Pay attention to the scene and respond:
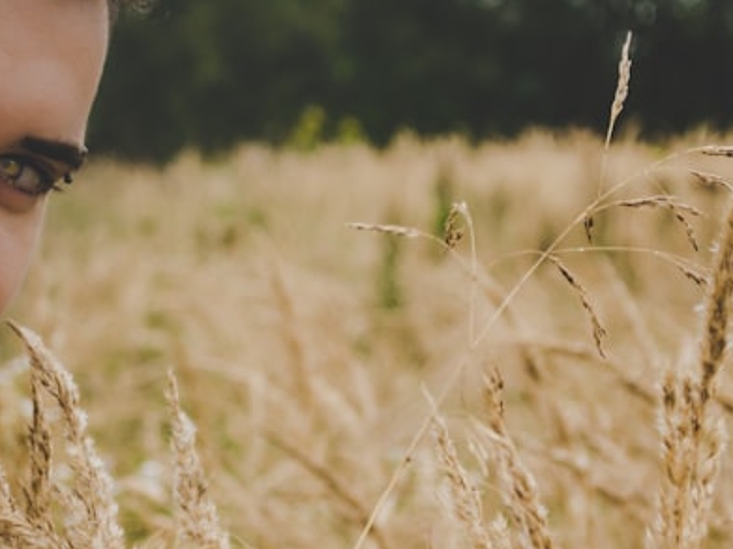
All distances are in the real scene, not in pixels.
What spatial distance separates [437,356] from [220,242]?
5.66 meters

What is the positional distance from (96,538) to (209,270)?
19.2ft

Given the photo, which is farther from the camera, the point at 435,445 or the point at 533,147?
the point at 533,147

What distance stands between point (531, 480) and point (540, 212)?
340 inches

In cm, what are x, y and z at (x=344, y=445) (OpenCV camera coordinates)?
(-5, 37, 278)

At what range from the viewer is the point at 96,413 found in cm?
400

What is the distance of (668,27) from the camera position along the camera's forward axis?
37813 mm

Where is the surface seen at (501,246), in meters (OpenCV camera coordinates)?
(0.87, -0.18, 8.71)

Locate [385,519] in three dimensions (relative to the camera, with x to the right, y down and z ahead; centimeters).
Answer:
(3, 40, 212)

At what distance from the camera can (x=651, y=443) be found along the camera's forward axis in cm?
266

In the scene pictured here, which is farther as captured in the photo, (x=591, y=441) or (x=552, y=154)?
(x=552, y=154)

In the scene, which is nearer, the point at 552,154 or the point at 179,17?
the point at 552,154

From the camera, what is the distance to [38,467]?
1.39 meters

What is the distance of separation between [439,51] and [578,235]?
31.9 meters

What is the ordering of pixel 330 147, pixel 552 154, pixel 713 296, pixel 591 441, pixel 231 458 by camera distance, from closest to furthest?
pixel 713 296
pixel 591 441
pixel 231 458
pixel 552 154
pixel 330 147

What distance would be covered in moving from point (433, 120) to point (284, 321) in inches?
1440

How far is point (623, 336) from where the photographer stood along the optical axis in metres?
4.96

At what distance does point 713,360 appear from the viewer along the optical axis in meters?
1.14

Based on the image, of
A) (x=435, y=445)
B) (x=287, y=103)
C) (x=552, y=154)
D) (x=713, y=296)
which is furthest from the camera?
(x=287, y=103)

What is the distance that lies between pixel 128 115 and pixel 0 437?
26663 millimetres

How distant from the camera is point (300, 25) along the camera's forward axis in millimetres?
32267

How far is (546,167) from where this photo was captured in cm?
1189

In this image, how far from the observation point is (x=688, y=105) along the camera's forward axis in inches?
1432
